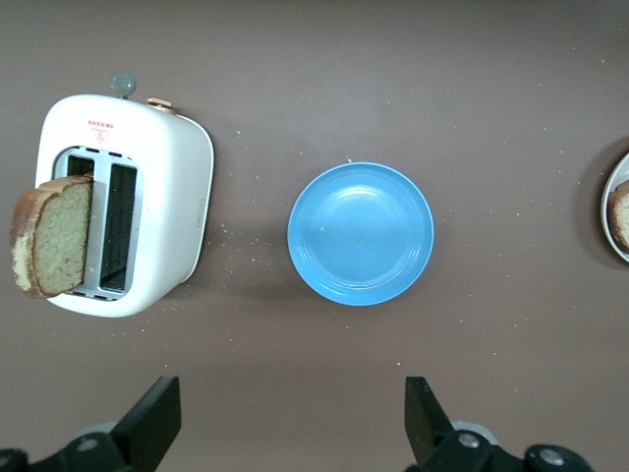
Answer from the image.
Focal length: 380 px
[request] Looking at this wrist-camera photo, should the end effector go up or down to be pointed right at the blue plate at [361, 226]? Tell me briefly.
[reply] Direction: up.
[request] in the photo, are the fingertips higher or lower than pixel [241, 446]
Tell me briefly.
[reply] In the photo, the fingertips appear higher than pixel [241, 446].
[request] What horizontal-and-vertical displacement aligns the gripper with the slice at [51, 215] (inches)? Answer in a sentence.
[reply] Adjust 8.5 in to the left and 2.7 in up.
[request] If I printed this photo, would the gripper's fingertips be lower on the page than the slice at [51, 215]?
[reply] Yes.
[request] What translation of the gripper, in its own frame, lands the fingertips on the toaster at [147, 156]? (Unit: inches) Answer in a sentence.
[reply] The TCP reaches the toaster at [147, 156] after a tool-frame translation of 6.0 in to the left, 4.9 in up and 8.2 in forward.
